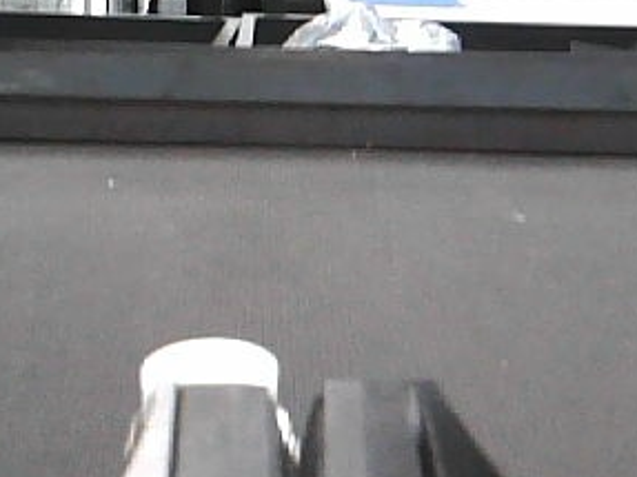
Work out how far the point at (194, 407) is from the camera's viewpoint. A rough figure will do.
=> 4 in
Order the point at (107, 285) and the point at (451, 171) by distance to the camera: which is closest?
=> the point at (107, 285)
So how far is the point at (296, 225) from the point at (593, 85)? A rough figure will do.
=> 14 in
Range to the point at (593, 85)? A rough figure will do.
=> 38 in
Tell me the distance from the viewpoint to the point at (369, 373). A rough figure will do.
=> 22 in
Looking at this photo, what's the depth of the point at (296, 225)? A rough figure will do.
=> 30 in
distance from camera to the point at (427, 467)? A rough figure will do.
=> 4 in
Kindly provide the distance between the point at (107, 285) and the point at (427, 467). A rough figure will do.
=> 22 in
